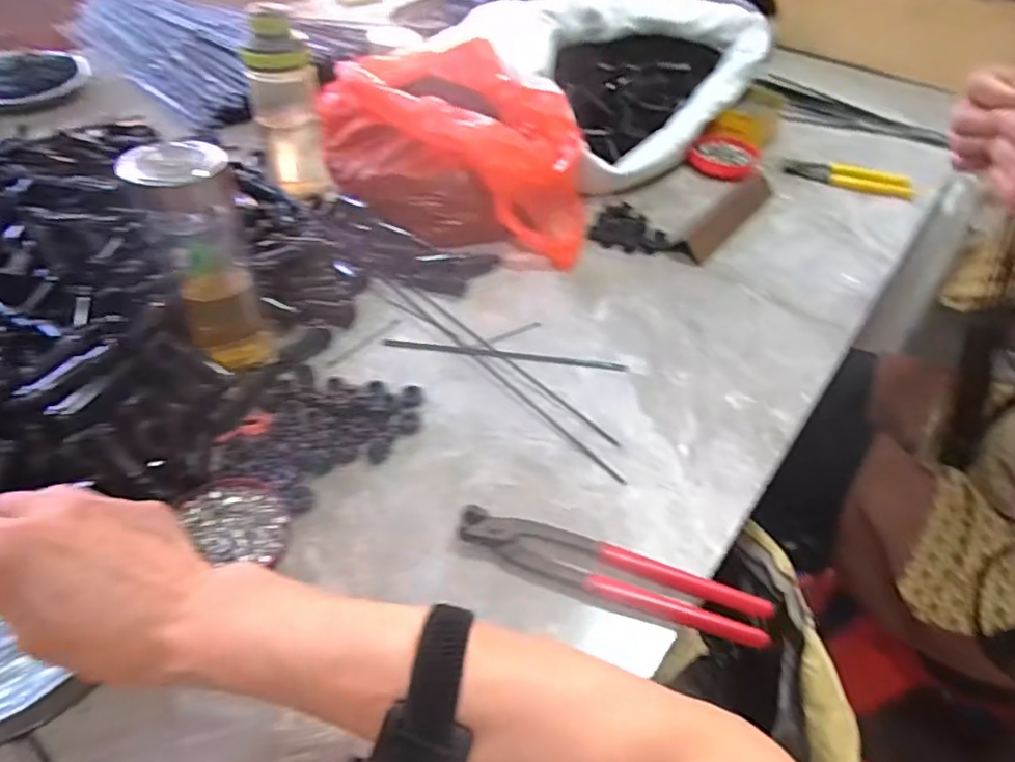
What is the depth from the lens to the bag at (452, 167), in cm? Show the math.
Edge pixels: (321, 142), (584, 142)
Actual size across the view: about 30.0 cm
Size in the image = 584 - 321 = 263 px
Focal length: about 620 px
Distance from the camera = focal length * actual size / size in the image = 620 * 30.0 / 263 = 70.7 cm
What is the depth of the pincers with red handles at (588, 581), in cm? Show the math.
Edge pixels: (457, 529), (771, 635)
Actual size across the view: about 21.4 cm
Size in the image = sqrt((771 - 457)^2 + (635 - 529)^2) = 331 px
Distance from the camera = focal length * actual size / size in the image = 620 * 21.4 / 331 = 40.1 cm
